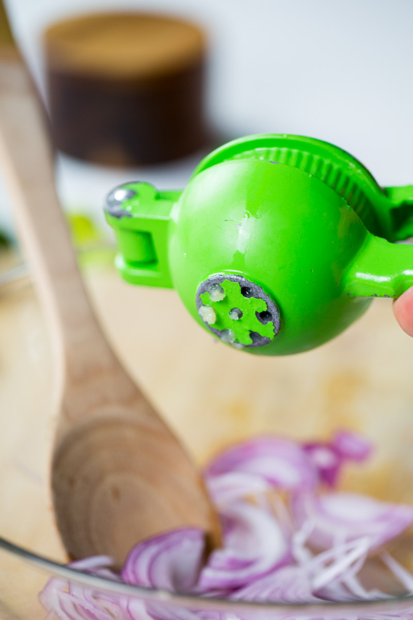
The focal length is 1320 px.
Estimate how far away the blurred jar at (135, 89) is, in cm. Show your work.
Edge pixels: (46, 87), (202, 87)
Physical size ≈ 18.4 cm
Size in pixels = 202 - 46 = 156 px
Depth = focal length · physical size / size in pixels = 1320 · 18.4 / 156 = 155.7 cm
